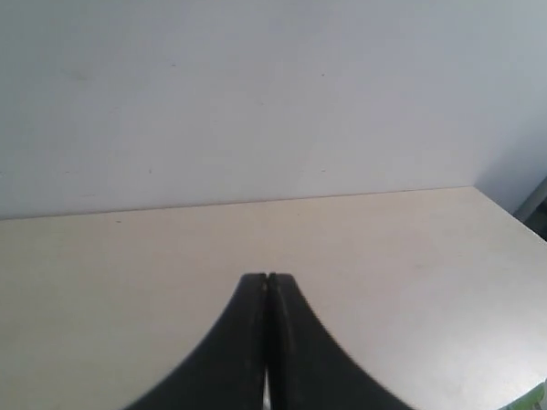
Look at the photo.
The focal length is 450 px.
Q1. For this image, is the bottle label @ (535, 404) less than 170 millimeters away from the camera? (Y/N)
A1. N

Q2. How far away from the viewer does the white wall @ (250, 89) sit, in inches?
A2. 15.9 inches

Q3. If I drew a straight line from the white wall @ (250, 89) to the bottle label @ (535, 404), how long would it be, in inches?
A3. 12.7 inches

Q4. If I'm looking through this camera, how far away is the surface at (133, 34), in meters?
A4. 0.308 meters

